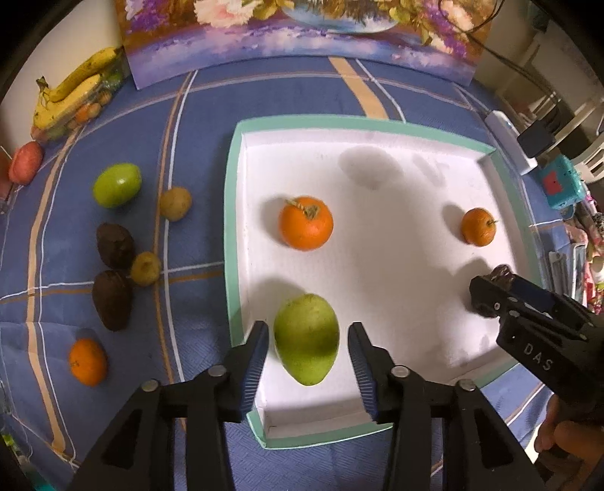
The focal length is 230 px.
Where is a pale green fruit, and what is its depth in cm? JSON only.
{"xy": [305, 335], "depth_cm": 10.6}
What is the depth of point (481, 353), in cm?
15.5
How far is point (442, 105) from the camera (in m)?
0.230
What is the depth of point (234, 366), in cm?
8.1
